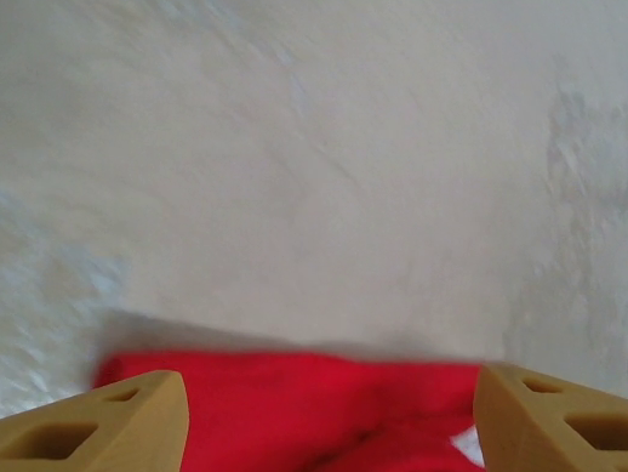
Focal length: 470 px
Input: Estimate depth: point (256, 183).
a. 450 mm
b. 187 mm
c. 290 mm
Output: b
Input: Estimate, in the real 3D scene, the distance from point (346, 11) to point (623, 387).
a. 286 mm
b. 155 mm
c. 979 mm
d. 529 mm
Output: d
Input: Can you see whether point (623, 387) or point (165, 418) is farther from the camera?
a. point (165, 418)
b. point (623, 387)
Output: b
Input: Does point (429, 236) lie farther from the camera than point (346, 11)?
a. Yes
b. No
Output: a
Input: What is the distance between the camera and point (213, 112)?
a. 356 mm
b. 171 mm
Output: b
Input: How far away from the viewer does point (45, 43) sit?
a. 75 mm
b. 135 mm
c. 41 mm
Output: b
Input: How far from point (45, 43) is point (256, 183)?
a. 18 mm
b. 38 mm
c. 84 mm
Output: c
